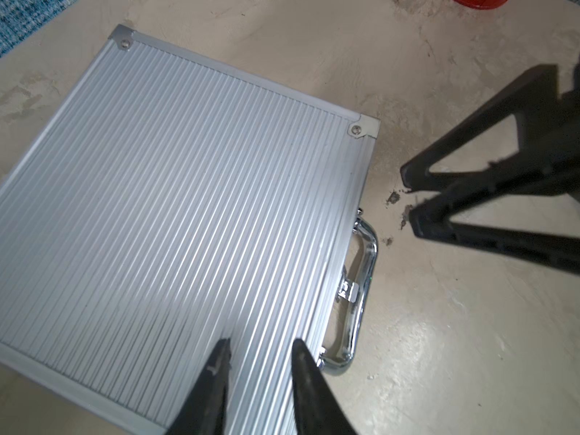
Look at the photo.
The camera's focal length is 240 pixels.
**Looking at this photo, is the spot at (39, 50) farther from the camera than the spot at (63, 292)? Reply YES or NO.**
YES.

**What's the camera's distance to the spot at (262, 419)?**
11.4 centimeters.

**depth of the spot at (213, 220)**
13.4 centimeters.

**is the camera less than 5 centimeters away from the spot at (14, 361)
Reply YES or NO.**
NO.

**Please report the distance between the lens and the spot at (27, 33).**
21.6 centimeters.

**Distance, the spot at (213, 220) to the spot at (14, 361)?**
11.2 centimeters.

